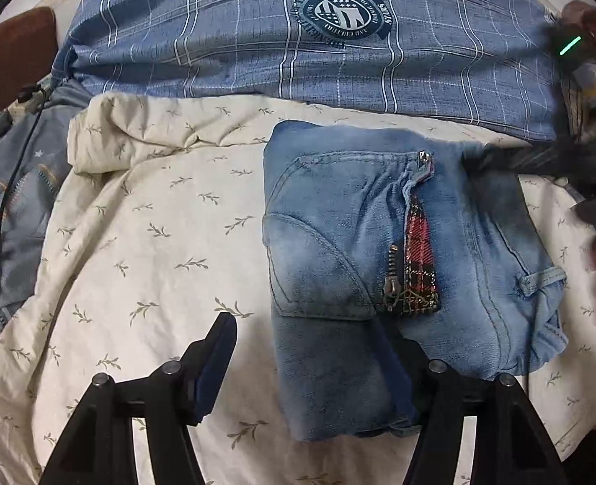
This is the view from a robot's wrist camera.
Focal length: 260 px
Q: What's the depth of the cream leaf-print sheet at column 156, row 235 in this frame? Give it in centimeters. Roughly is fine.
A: 20
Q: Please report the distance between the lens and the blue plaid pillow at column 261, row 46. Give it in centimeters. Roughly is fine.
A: 28
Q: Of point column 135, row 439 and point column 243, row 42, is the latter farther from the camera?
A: yes
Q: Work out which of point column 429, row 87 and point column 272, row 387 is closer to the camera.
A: point column 272, row 387
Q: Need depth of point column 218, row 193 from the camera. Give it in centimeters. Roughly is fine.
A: 24
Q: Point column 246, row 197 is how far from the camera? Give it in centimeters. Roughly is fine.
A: 23
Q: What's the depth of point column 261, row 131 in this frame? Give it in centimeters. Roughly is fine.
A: 31
